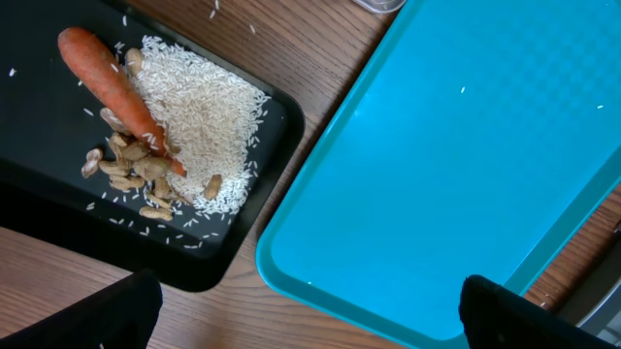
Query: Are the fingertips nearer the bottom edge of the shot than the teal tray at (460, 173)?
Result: Yes.
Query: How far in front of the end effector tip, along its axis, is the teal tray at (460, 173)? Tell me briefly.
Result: About 213mm along the axis.
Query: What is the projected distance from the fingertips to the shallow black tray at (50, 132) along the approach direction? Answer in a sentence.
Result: I'd say 168mm.
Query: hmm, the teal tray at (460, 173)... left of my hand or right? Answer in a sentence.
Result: I'm going with right.
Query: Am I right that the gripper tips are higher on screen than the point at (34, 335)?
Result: Yes.
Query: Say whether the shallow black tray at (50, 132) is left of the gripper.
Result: yes
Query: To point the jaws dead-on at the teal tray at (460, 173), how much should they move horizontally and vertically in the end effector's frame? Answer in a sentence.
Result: Move 149mm to the right and 64mm down.
